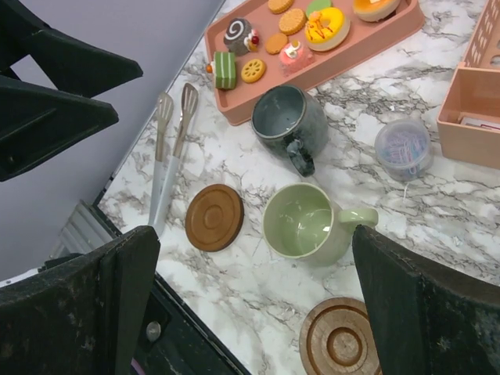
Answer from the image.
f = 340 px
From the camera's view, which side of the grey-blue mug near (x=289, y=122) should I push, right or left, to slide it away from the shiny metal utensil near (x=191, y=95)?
left

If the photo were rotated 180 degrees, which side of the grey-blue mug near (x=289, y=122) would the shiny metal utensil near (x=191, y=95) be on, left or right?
right

